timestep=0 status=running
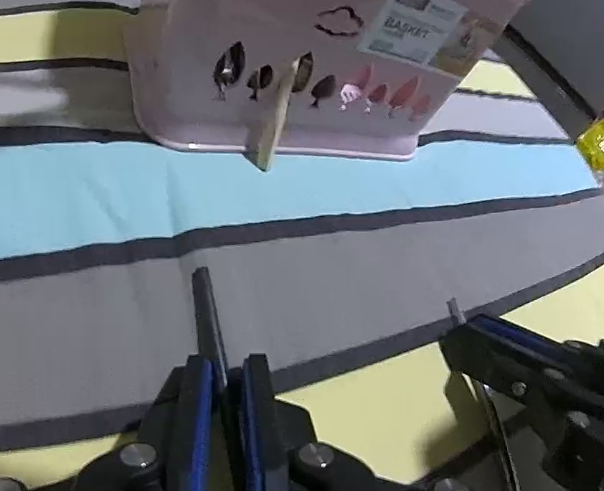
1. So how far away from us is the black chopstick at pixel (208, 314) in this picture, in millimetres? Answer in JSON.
{"estimate_mm": 132}
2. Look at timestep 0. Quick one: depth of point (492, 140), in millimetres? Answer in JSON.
{"estimate_mm": 276}
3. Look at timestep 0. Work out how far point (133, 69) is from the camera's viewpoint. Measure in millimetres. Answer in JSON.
{"estimate_mm": 172}
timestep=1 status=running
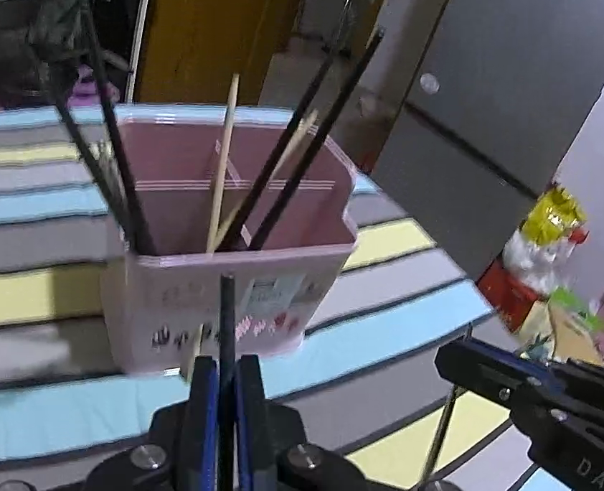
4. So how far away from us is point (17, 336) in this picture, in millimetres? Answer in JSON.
{"estimate_mm": 251}
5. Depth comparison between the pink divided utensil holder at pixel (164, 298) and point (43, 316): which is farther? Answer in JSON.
{"estimate": "point (43, 316)"}
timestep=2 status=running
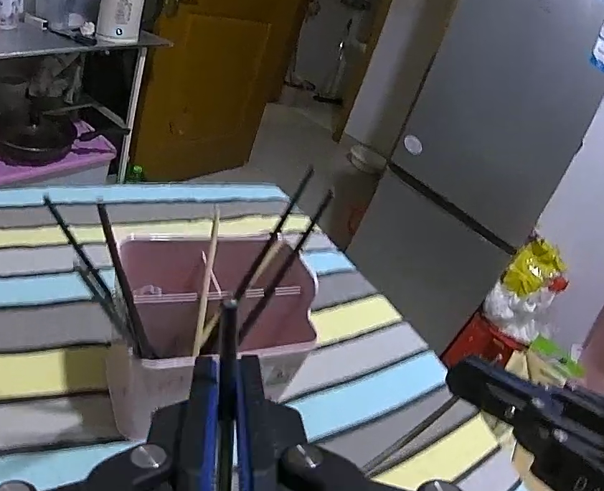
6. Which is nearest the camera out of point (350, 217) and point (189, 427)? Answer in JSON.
{"estimate": "point (189, 427)"}
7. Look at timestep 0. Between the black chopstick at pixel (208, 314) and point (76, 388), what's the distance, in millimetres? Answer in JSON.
{"estimate_mm": 46}
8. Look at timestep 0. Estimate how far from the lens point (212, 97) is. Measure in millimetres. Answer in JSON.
{"estimate_mm": 155}
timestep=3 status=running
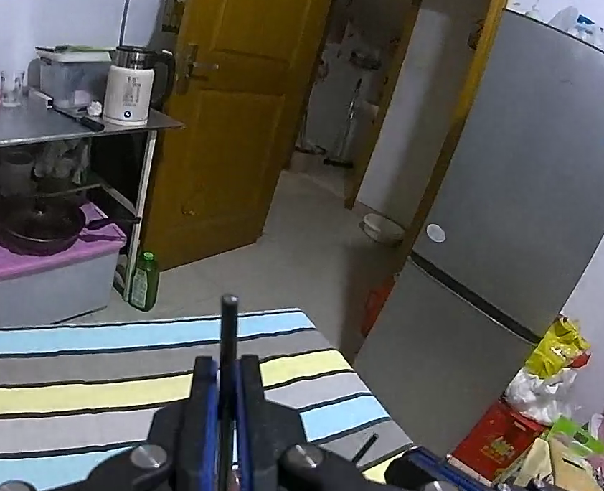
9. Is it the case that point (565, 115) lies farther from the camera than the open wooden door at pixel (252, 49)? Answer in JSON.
{"estimate": false}
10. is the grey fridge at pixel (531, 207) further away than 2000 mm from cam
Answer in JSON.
{"estimate": false}
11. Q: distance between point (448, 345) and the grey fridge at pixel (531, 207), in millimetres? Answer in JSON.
{"estimate_mm": 483}
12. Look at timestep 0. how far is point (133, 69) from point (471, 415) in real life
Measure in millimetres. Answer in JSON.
{"estimate_mm": 201}
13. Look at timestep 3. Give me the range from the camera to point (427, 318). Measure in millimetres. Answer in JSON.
{"estimate_mm": 1309}
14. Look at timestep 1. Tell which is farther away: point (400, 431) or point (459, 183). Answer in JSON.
{"estimate": "point (459, 183)"}
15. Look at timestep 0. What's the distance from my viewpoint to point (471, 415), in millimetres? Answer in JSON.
{"estimate_mm": 156}
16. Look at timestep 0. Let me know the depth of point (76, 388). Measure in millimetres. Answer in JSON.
{"estimate_mm": 103}
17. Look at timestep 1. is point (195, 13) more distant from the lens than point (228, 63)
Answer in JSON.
{"estimate": false}
